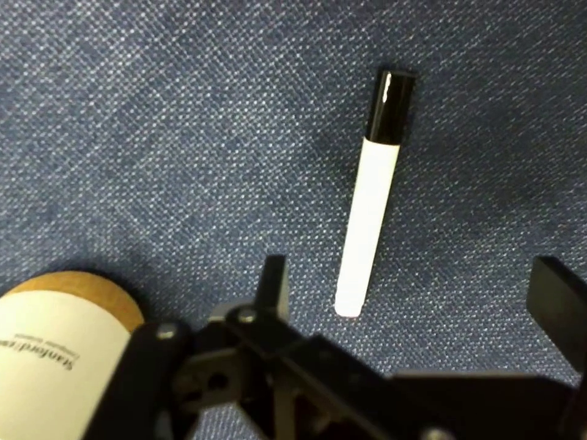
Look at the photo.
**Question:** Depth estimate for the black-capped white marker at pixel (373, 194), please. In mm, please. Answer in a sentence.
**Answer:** Along the camera's viewing axis, the black-capped white marker at pixel (373, 194) is 212 millimeters out.

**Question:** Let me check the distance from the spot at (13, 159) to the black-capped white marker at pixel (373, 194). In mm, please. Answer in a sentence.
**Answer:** The 3D distance between the spot at (13, 159) and the black-capped white marker at pixel (373, 194) comes to 180 millimeters.

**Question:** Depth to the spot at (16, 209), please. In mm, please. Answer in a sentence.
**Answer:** The distance between the lens and the spot at (16, 209) is 246 millimeters.

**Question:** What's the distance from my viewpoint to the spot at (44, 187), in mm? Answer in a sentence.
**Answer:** The distance between the lens and the spot at (44, 187) is 240 millimeters.

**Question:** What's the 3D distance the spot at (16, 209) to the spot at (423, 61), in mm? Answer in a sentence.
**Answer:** The straight-line distance between the spot at (16, 209) and the spot at (423, 61) is 220 millimeters.

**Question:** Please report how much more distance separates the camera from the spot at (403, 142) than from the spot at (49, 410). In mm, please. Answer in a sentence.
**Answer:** Behind the spot at (49, 410), at a greater camera distance, sits the spot at (403, 142), by 41 millimeters.

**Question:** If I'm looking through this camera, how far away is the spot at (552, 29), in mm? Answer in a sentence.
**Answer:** The image puts the spot at (552, 29) at a depth of 201 millimeters.

